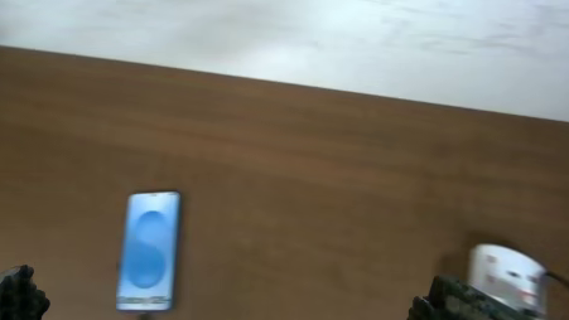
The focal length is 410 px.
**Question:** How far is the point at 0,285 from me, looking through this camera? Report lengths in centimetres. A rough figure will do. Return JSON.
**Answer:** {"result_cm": 8}

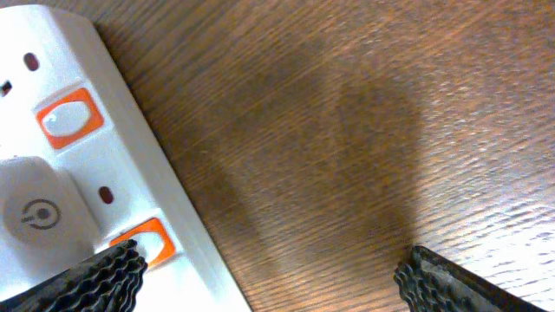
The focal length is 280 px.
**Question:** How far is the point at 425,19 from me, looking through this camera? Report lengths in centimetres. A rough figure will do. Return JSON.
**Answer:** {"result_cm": 9}

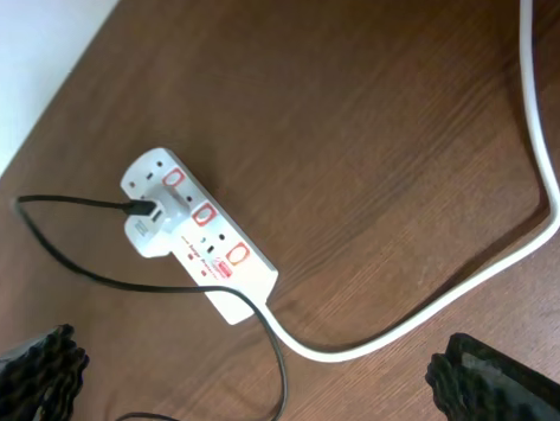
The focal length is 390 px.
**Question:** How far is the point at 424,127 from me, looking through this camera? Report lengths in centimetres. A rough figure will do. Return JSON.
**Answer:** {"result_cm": 34}

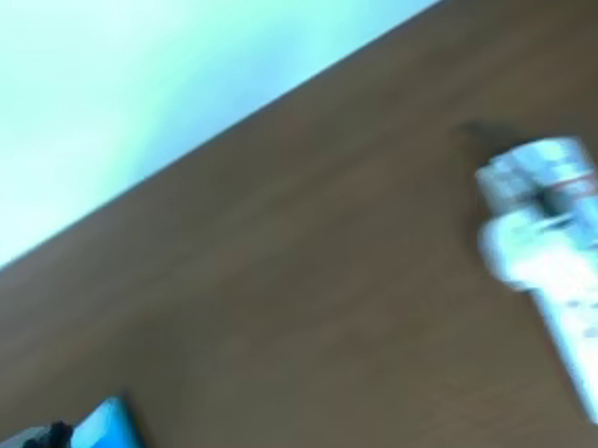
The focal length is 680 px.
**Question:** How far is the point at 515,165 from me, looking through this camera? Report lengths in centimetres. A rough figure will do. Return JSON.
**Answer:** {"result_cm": 48}

